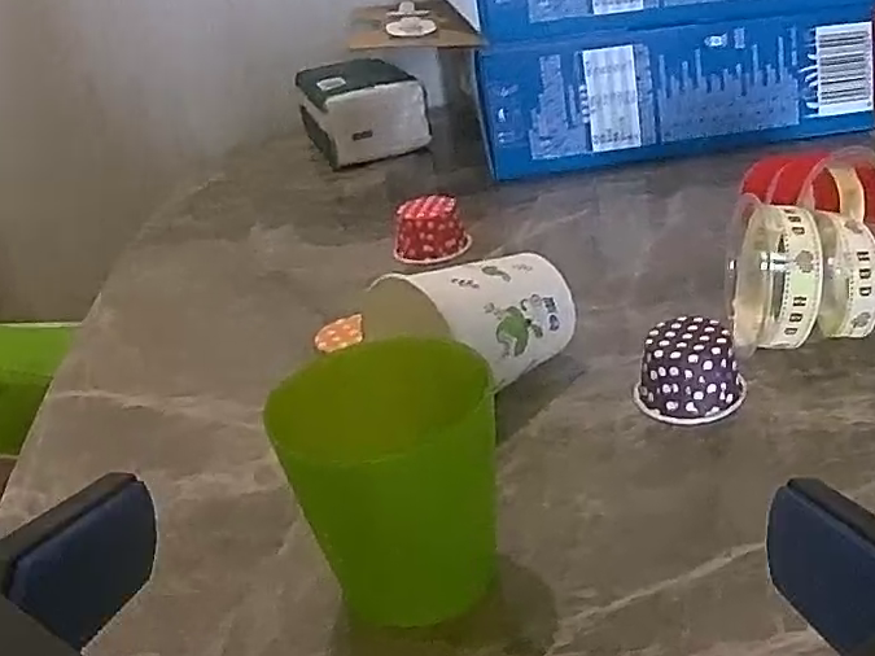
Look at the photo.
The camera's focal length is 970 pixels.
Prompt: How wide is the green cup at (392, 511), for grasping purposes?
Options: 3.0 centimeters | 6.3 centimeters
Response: 6.3 centimeters

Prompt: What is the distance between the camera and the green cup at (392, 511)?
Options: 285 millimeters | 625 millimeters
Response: 285 millimeters

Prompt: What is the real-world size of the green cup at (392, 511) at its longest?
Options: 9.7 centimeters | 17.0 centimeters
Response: 9.7 centimeters

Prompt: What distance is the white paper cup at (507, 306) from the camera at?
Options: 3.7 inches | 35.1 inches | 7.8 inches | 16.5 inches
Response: 16.5 inches

